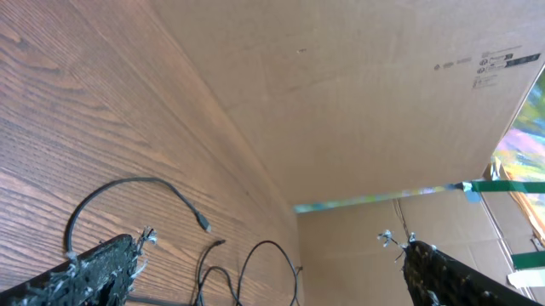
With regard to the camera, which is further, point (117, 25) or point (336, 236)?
point (336, 236)

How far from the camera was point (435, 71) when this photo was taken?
0.646 m

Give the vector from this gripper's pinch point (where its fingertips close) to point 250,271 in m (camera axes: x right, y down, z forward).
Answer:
(-0.052, 0.244, 0.555)

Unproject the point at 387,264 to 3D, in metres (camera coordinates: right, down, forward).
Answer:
(0.446, 0.433, 1.071)

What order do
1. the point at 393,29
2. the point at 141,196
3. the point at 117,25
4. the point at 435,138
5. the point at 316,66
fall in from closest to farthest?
the point at 141,196 → the point at 117,25 → the point at 393,29 → the point at 316,66 → the point at 435,138

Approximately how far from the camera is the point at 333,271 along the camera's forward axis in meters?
1.120

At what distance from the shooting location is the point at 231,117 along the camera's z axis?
0.741m

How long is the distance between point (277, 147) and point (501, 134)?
27.53 inches

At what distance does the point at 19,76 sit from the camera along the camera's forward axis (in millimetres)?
246

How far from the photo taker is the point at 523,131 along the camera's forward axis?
1.173 meters

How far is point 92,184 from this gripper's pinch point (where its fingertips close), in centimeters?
27.7

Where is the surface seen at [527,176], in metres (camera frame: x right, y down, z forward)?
(0.998, 0.089, 1.075)

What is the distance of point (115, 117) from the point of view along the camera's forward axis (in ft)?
1.134

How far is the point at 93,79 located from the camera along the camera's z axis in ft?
1.061

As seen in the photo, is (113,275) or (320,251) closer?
(113,275)

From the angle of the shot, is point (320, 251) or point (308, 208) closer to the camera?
point (320, 251)

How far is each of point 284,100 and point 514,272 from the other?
98.8 centimetres

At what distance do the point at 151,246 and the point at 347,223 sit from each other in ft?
3.260

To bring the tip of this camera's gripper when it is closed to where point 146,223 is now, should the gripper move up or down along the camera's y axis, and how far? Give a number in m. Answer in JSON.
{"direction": "down", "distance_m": 0.058}

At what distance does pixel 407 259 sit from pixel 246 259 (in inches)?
23.27

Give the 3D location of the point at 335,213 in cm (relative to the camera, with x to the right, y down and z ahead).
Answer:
(28.2, 27.0, 124.7)

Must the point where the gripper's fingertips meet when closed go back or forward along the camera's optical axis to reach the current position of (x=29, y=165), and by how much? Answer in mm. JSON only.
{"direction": "forward", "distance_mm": 144}

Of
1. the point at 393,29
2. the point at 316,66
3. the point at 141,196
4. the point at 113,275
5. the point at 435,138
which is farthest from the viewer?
the point at 435,138

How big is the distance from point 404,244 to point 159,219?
101.2 cm

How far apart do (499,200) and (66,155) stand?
4.443ft

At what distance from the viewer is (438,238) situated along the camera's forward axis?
3.485ft

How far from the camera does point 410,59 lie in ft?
2.024
